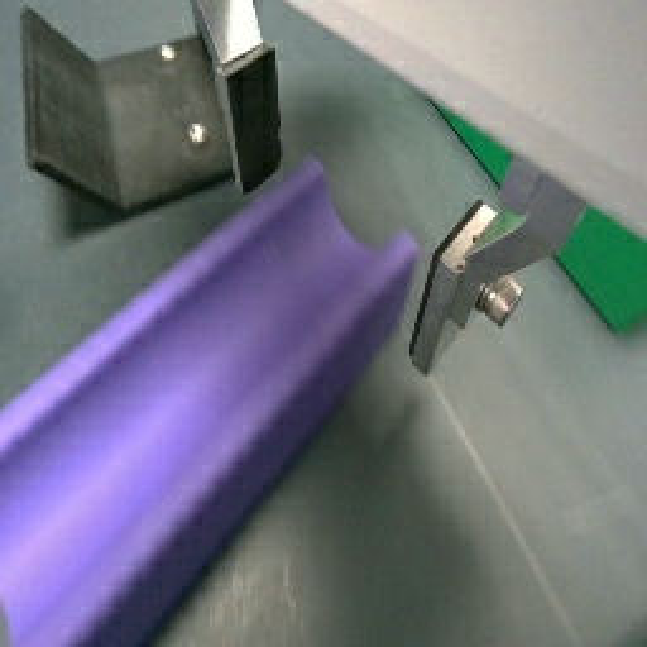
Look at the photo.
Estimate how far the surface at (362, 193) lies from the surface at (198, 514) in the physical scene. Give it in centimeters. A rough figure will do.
The real-world distance between the surface at (198, 514) and the surface at (362, 193) is approximately 15 centimeters.
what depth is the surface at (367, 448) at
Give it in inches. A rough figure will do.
The surface at (367, 448) has a depth from the camera of 6 inches.
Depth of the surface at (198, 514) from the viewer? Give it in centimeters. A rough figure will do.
From where the picture was taken, the surface at (198, 514) is about 11 centimeters away.
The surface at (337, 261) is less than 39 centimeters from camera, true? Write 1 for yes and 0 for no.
1
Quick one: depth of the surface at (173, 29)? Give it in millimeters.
The camera is separated from the surface at (173, 29) by 297 millimeters.
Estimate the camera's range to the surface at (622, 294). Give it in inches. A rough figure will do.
The surface at (622, 294) has a depth from the camera of 6 inches.
